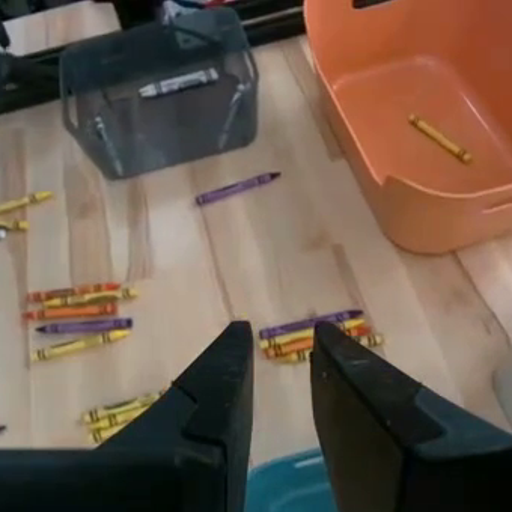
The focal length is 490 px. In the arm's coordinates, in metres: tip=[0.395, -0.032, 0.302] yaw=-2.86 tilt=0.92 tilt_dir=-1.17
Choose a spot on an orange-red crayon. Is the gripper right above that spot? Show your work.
Orange-red crayon: pixel (101, 309)
Spot straight below the gripper: (320, 503)
Error right in the image ≈ -0.188 m
Error up in the image ≈ 0.165 m
Image right, in the arm's axes = (cos(yaw), sin(yaw)) = (cos(-2.86), sin(-2.86)) = (-0.961, -0.278)
Image up, in the arm's axes = (-sin(yaw), cos(yaw)) = (0.278, -0.961)
Move = error right × image right + error up × image up = -0.188 × (-0.961, -0.278) + 0.165 × (0.278, -0.961) = (0.227, -0.106) m
Goal = tip + move = (0.395, -0.032) + (0.227, -0.106) = (0.622, -0.138) m
Length of the move = √(0.227² + (-0.106)²) = 0.251 m
Lined up (within 0.02 m)? 0.251 ≥ 0.02, so no
